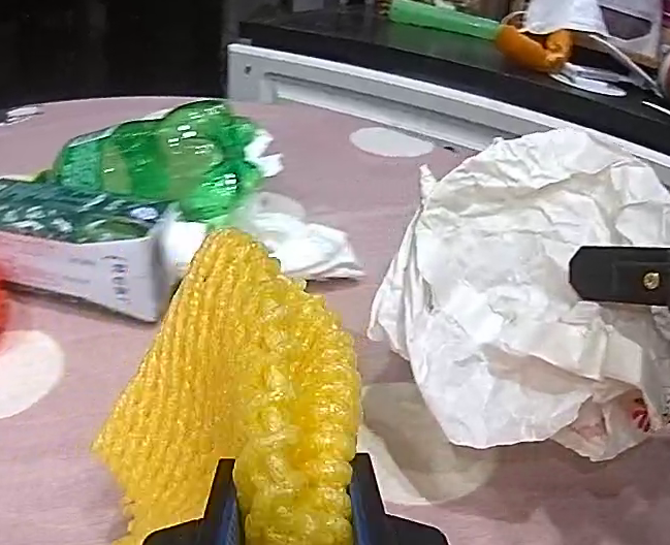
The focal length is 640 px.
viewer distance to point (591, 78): 69.3 centimetres
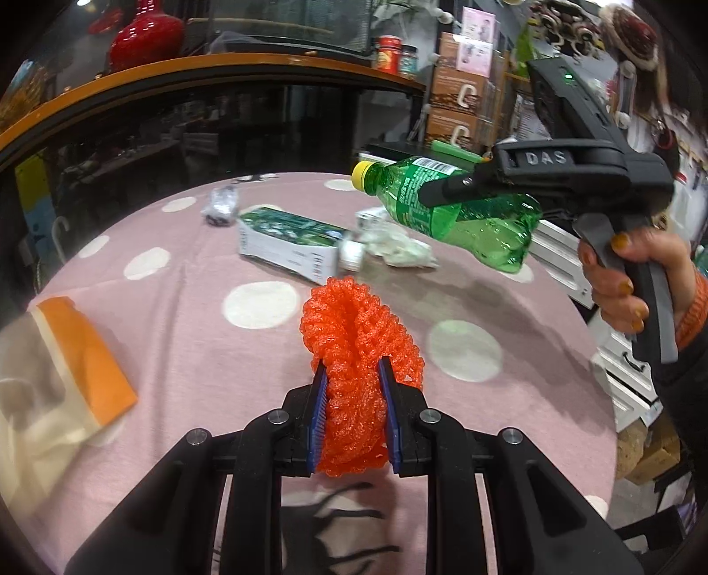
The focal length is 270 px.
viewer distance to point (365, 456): 9.5 centimetres
